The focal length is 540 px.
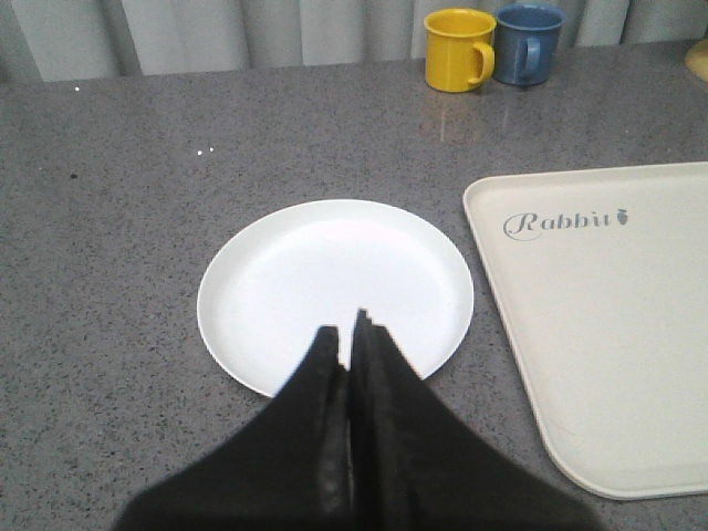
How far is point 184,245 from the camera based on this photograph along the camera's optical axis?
1.433ft

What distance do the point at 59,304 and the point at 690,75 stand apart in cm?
67.4

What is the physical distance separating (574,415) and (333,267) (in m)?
0.190

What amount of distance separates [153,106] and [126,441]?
0.416 m

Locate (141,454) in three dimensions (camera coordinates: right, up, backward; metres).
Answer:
(-0.119, -0.119, -0.305)

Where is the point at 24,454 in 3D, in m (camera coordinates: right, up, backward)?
(-0.186, -0.120, -0.308)

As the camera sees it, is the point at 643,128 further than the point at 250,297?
Yes

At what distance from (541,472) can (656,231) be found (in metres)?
0.224

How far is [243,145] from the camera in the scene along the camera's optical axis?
54.6 centimetres

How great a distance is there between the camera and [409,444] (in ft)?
0.238

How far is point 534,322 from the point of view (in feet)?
1.176

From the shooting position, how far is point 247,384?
31.2cm

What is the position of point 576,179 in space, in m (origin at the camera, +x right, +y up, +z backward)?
(0.189, 0.052, -0.465)

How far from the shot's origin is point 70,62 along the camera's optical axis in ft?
2.150

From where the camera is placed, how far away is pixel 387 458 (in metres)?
0.073

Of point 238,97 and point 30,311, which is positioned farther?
point 238,97

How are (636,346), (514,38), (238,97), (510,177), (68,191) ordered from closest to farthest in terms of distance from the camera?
(636,346) → (510,177) → (68,191) → (514,38) → (238,97)

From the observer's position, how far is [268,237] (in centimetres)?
42.2

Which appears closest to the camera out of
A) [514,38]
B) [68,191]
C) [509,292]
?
[509,292]

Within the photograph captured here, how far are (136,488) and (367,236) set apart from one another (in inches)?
9.12

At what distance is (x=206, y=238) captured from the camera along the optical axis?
0.443 metres

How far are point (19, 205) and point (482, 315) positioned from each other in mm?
410

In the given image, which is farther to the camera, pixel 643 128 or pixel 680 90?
pixel 680 90
